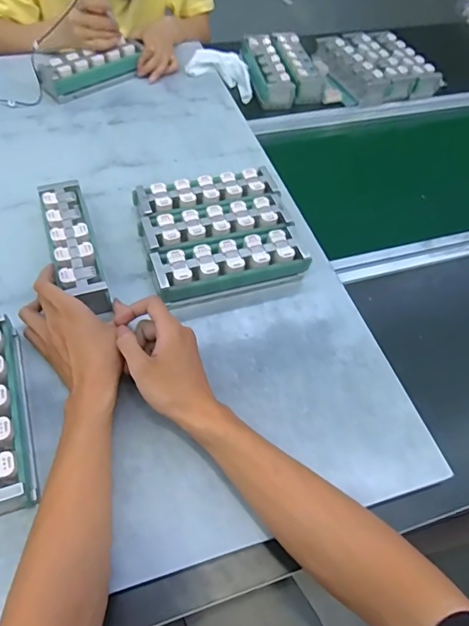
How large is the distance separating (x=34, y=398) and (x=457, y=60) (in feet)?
4.543

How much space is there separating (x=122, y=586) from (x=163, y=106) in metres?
0.716

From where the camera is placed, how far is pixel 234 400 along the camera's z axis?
47.3 cm

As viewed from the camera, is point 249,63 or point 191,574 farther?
point 249,63

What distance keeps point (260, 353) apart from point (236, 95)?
1.958 ft

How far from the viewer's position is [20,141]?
0.678 m

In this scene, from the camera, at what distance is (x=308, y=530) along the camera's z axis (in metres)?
0.358

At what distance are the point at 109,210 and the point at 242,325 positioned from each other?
0.843 ft

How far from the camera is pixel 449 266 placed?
0.669 m

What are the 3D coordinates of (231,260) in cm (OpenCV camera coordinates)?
(-0.4, -6.3, 52.0)

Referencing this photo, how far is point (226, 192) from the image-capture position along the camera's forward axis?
593mm

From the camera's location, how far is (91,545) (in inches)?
13.63

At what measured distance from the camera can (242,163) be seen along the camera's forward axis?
2.266ft

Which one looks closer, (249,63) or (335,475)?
(335,475)

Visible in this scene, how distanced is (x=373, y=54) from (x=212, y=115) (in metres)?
0.398

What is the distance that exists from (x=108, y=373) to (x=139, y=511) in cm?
13.2

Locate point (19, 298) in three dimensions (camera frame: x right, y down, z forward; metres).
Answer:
(-0.263, -0.018, 0.509)

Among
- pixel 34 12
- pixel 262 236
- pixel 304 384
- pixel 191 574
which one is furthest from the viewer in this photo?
pixel 34 12

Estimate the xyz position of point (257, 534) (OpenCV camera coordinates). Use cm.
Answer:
(2.0, 20.7, 40.6)

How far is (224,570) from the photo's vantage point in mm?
398

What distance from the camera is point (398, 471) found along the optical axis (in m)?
0.454

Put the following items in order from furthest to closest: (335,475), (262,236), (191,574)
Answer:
(262,236)
(335,475)
(191,574)
